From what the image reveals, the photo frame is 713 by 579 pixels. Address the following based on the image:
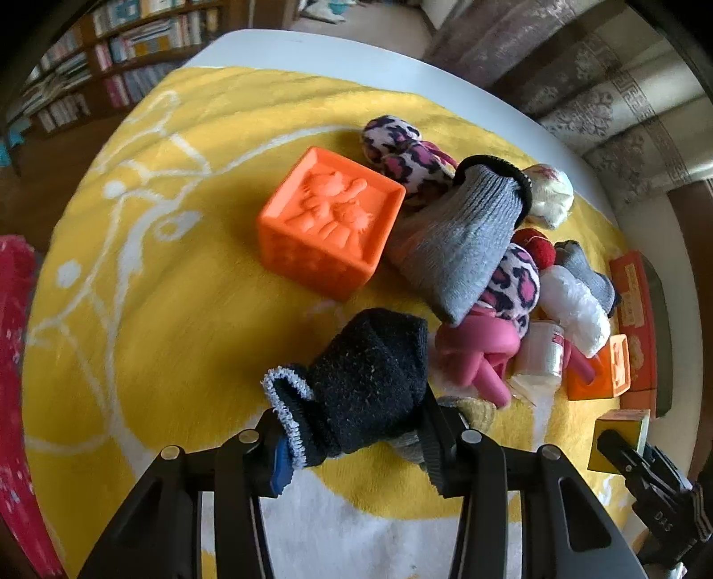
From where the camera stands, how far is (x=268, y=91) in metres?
0.179

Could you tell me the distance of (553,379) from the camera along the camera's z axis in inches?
5.84

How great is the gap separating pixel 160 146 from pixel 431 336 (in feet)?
0.787

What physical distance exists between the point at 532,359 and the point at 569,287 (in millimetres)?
57

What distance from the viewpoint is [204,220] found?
0.462ft

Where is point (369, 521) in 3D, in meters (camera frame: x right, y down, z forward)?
(0.005, 0.121, 0.126)

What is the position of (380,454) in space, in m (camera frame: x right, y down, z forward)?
(0.011, 0.079, 0.139)

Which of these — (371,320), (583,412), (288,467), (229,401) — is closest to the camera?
(288,467)

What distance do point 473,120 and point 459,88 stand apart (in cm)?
9.4

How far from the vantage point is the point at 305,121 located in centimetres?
17.6

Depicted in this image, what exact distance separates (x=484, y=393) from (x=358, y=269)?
0.350 ft

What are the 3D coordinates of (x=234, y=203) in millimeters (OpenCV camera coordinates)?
(-79, -69, 149)

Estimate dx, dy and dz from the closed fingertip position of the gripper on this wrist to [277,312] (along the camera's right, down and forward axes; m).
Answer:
(-0.044, -0.035, 0.012)

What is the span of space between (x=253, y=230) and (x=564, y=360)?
0.245 m

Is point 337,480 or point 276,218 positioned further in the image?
point 337,480

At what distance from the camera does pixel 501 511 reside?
0.044 meters

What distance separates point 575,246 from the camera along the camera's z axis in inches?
7.12

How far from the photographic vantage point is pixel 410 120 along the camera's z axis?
0.215m

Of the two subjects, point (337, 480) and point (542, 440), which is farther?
point (542, 440)

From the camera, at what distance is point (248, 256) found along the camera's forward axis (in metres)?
0.145

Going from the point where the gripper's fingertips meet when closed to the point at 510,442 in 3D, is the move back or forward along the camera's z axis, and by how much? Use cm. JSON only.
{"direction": "forward", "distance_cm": 3.5}

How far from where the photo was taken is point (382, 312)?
105mm

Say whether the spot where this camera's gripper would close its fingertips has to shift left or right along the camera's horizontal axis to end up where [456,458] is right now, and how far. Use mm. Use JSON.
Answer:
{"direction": "right", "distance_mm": 28}

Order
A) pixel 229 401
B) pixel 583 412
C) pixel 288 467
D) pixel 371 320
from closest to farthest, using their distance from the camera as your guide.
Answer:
pixel 288 467
pixel 371 320
pixel 229 401
pixel 583 412

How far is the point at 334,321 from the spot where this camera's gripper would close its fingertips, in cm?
3.9

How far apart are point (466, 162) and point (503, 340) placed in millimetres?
104
